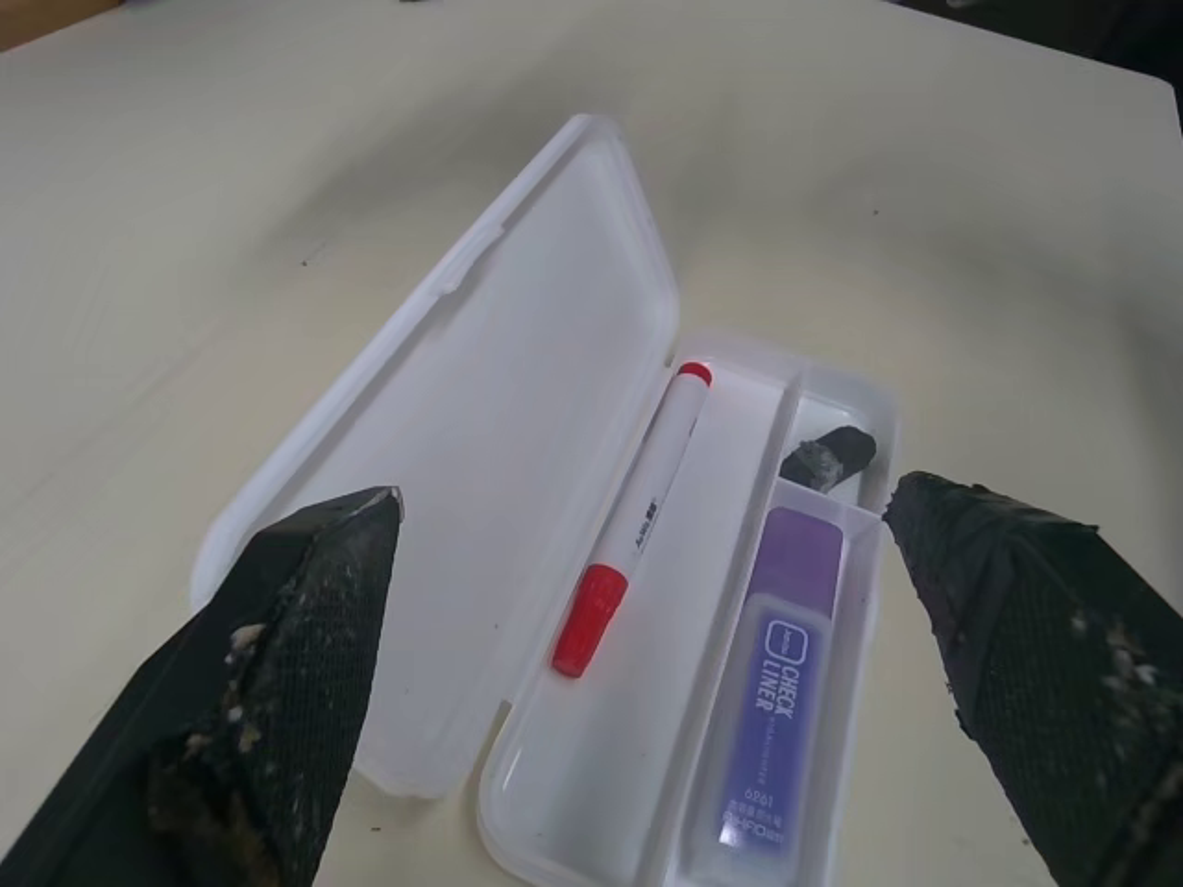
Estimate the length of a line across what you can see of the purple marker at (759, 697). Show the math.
Actual size ≈ 2.7 cm
Edge pixels: (720, 692), (819, 706)
Size in pixels = √((819 − 720)² + (706 − 692)²) = 100 px
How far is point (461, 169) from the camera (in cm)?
35.6
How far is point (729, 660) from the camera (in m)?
0.21
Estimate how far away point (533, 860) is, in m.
0.18
